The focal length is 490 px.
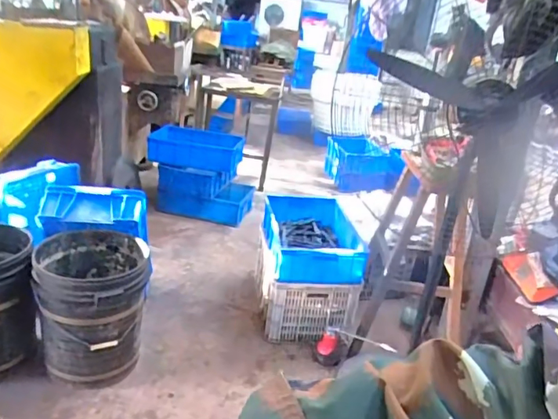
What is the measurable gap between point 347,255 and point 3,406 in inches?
50.61

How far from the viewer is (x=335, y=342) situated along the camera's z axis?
1.898 metres

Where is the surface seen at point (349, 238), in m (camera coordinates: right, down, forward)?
(0.337, 0.137, 2.330)

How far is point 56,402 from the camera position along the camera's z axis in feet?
5.343

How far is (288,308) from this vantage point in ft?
6.527

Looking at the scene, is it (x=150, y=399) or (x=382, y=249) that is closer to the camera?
(x=150, y=399)

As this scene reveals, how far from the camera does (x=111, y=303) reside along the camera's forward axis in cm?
153.0

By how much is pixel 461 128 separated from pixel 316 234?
1147 mm

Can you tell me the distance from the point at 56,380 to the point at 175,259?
1.105 metres

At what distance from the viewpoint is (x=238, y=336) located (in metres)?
2.052

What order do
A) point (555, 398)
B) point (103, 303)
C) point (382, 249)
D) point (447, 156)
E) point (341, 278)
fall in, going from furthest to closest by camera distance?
point (382, 249)
point (341, 278)
point (447, 156)
point (103, 303)
point (555, 398)

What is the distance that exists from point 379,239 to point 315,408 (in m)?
1.906

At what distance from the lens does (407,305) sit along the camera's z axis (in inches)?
88.77

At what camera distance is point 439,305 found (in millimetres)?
1984

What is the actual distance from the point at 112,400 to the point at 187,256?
1162 millimetres

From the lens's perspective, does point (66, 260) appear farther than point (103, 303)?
Yes

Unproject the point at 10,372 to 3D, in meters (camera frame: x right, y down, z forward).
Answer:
(-0.907, 0.550, 1.638)

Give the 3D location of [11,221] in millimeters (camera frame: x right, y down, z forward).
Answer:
(-1175, 54, 2129)

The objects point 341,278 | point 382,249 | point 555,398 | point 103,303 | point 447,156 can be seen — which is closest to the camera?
point 555,398

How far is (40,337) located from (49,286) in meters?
0.211

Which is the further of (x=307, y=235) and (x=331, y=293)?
(x=307, y=235)

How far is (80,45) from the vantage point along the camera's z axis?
2.308 m

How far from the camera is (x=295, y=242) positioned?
2.347 metres
